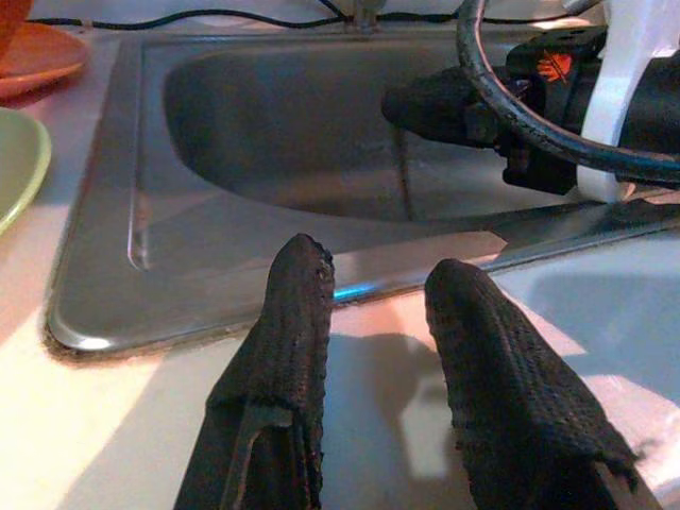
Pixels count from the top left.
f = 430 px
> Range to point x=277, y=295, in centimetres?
8.4 centimetres
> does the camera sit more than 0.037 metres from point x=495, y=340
yes
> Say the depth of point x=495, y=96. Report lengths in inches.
5.3 inches
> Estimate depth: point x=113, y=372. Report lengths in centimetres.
10.0 centimetres
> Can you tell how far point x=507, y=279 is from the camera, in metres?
0.136 metres
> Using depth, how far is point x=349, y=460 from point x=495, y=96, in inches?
4.5 inches
